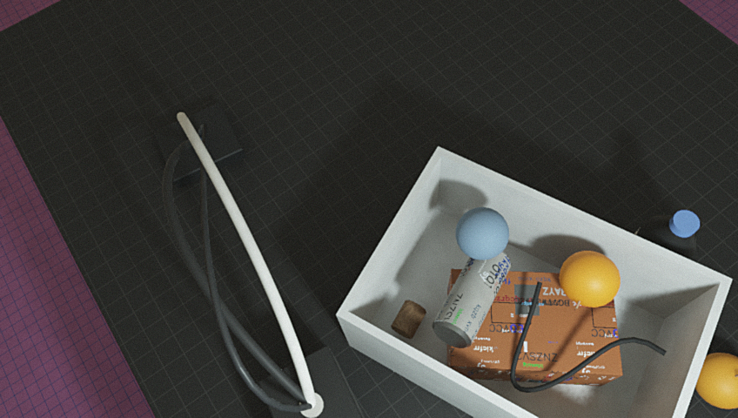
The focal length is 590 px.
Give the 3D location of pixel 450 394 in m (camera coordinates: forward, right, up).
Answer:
(0.740, 0.103, -0.234)

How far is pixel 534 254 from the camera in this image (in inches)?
34.40

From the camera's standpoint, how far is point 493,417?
71.1cm

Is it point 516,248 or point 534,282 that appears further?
point 516,248

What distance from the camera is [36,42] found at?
113.0cm

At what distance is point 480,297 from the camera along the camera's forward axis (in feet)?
2.382

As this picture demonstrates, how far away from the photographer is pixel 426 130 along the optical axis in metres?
0.989

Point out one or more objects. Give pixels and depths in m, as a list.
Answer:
- ball (482,233): 0.708 m
- cylinder (408,319): 0.817 m
- box (545,339): 0.738 m

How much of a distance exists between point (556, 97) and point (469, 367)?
0.509 metres

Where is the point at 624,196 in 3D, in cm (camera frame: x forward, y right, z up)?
(91.5, 39.8, 2.0)

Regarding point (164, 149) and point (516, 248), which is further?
point (164, 149)

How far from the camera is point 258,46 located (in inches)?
42.92

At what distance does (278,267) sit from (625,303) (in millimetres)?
511

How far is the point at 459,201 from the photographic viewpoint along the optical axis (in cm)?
85.8

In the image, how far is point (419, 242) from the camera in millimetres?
901

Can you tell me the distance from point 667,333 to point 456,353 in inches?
11.43

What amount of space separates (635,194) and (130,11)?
0.981 m

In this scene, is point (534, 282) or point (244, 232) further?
point (534, 282)
